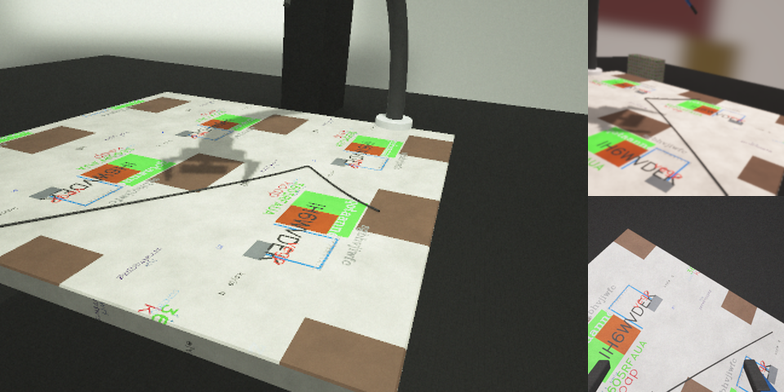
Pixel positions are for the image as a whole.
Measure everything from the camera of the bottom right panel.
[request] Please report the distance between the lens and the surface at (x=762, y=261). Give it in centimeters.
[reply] Approx. 145.0 cm.
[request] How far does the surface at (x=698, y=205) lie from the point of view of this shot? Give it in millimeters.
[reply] Approx. 1546 mm.
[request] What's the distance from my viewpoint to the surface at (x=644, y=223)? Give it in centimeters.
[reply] Approx. 132.5 cm.
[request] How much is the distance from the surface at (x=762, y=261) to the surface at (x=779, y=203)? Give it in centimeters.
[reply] Approx. 93.6 cm.
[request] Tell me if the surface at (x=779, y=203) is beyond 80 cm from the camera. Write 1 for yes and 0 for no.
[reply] 1
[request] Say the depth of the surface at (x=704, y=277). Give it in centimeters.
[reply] Approx. 49.5 cm.
